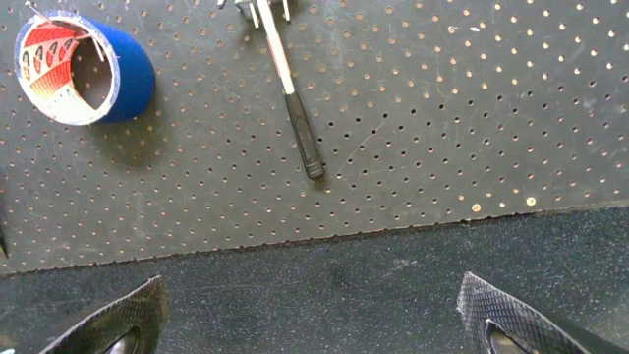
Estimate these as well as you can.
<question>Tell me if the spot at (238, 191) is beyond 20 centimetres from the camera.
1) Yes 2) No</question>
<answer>1) Yes</answer>
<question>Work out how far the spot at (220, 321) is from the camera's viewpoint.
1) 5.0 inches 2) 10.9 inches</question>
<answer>2) 10.9 inches</answer>
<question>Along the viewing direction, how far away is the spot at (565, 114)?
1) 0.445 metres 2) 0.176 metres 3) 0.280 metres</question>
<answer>3) 0.280 metres</answer>
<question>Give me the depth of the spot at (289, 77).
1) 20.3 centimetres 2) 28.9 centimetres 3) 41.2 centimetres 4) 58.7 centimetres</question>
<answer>2) 28.9 centimetres</answer>
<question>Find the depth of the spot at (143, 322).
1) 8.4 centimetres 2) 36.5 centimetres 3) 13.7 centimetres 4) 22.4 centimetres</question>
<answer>1) 8.4 centimetres</answer>
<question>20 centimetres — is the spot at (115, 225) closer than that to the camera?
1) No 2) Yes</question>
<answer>1) No</answer>
